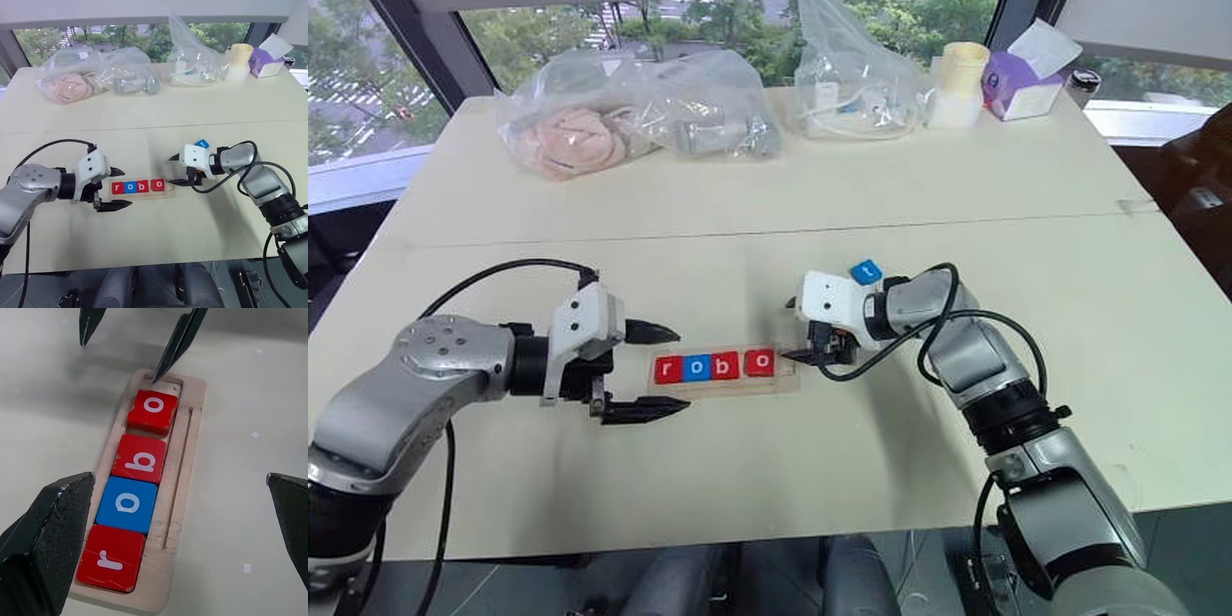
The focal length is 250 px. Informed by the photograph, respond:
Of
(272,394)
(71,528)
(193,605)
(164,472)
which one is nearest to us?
(71,528)

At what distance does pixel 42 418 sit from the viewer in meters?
0.188

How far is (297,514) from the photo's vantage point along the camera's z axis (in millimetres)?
81

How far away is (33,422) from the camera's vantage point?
18.6cm

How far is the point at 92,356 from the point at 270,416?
0.514 feet

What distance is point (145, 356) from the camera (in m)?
0.221

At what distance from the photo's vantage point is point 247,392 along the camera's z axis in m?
0.204

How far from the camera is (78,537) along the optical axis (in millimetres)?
85

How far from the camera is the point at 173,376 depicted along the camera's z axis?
0.676 feet

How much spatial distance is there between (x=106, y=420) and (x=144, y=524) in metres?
0.085

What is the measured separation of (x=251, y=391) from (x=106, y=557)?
6.52 inches

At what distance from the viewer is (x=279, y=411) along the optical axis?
0.195m

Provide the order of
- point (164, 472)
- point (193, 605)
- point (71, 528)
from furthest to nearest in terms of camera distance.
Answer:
point (164, 472), point (193, 605), point (71, 528)

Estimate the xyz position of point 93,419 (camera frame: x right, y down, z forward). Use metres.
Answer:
(-0.045, -0.032, 0.189)

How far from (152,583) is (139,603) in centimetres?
1.2

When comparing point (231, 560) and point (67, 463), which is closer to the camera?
point (231, 560)

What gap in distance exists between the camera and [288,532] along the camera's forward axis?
3.39 inches

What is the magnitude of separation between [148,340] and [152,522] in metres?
0.168

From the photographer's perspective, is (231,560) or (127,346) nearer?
(231,560)

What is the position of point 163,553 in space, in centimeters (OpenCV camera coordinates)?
(0.5, 5.1, 14.2)

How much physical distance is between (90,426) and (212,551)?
119 millimetres

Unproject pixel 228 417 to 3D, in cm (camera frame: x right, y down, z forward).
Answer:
(5.7, -3.4, 19.2)
